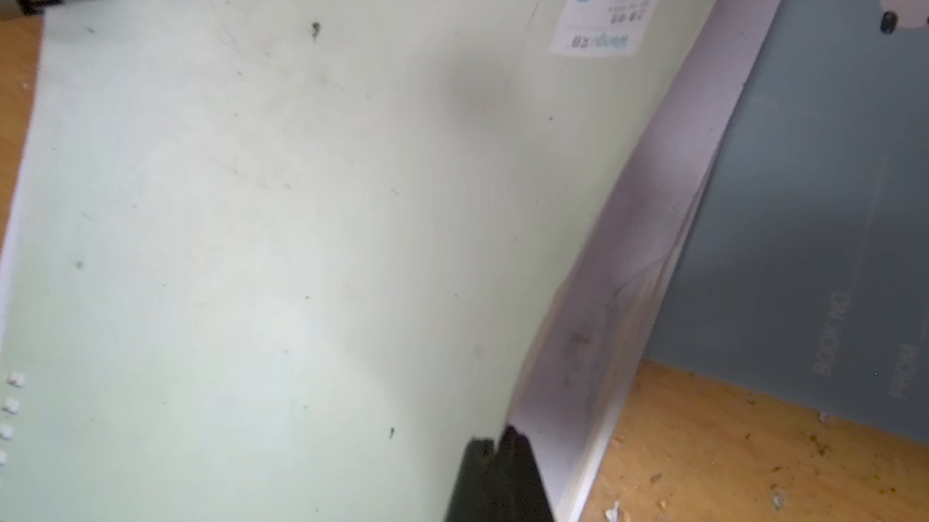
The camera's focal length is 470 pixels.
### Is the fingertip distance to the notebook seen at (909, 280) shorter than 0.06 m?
no

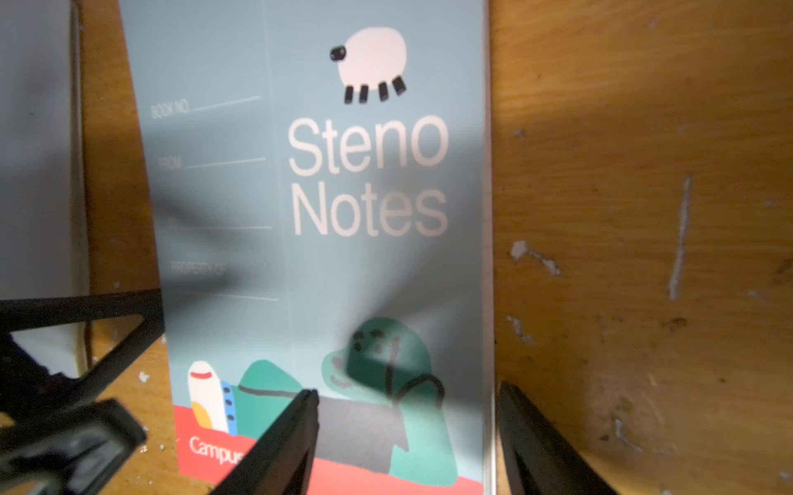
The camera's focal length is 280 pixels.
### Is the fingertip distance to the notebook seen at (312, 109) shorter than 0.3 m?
yes

